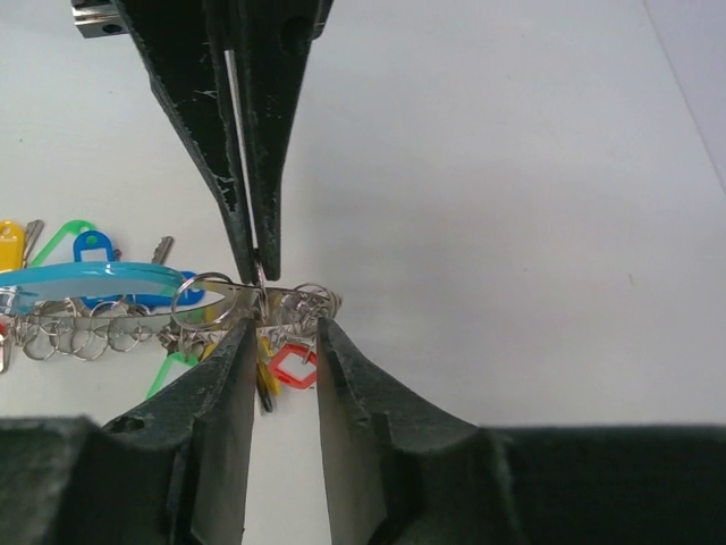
To avoid a collision with the yellow tag at 1,244, should the gripper sidestep left or right?
(A) left
(B) right
B
If the gripper moves 2 inches straight forward, do its fingertips undershoot the position level with the yellow tag at 1,244?
(A) Yes
(B) No
A
